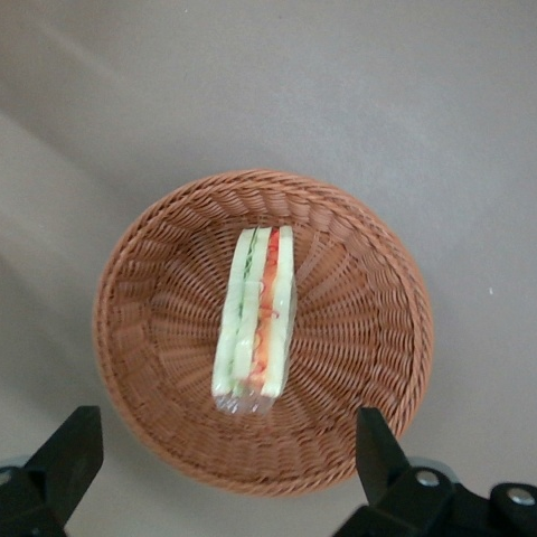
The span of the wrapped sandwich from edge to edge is fifty-two millimetres.
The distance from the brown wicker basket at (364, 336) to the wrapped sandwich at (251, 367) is one hundred forty-four millimetres.
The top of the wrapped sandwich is one hundred thirty millimetres above the work surface.
